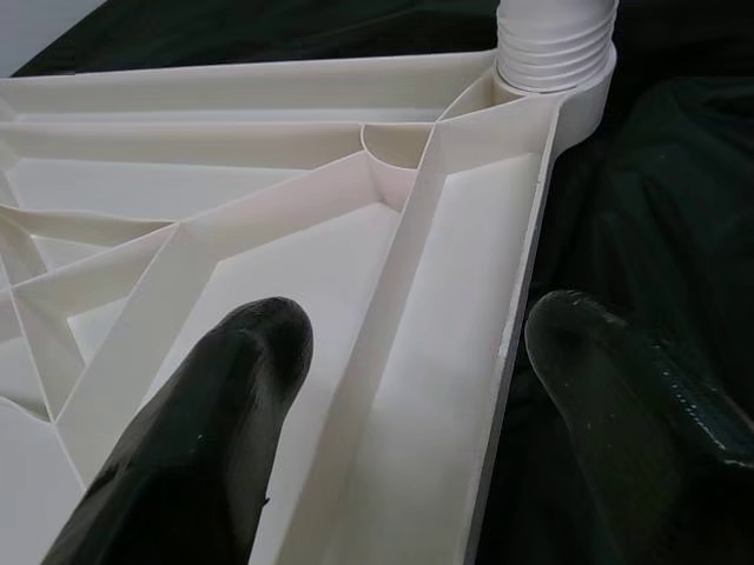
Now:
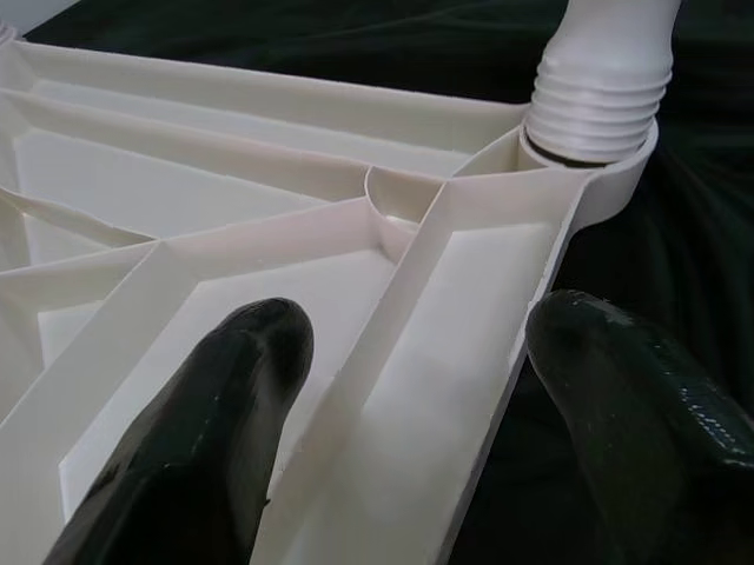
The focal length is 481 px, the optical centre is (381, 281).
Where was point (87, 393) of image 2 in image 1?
[133, 373]
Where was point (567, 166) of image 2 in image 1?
[540, 93]
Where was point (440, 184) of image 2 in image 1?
[429, 129]
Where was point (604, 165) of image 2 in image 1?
[574, 86]
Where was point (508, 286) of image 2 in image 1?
[504, 214]
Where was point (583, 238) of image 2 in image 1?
[564, 167]
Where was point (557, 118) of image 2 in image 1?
[524, 54]
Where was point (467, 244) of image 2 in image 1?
[460, 185]
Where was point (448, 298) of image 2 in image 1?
[451, 234]
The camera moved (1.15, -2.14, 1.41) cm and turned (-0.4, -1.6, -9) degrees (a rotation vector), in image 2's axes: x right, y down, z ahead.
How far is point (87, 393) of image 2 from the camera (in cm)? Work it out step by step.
In image 1: (133, 373)
Lens distortion: small
Corrected for the turn = (133, 373) rotated by (0.4, 1.6, 9) degrees = (139, 330)
Parallax in y = 330 − 393 = -63 px
Pixels from centre = 330 − 281 = 49 px
Depth = (focal length × move down − pixels from centre × move ahead) ÷ parallax = (481 × (-2.14) − 49 × 1.41) ÷ (-63) = (-1029.34 − 69.09) ÷ (-63) = -1098.43 ÷ (-63) = 17.4 cm
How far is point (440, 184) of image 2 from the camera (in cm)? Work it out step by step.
In image 1: (429, 129)
Lens distortion: small
Corrected for the turn = (429, 129) rotated by (0.4, 1.6, 9) degrees = (466, 135)
Parallax in y = 135 − 184 = -49 px
Pixels from centre = 135 − 281 = -146 px
Depth = (focal length × move down − pixels from centre × move ahead) ÷ parallax = (481 × (-2.14) − (-146) × 1.41) ÷ (-49) = (-1029.34 − (-205.86)) ÷ (-49) = -823.48 ÷ (-49) = 16.8 cm
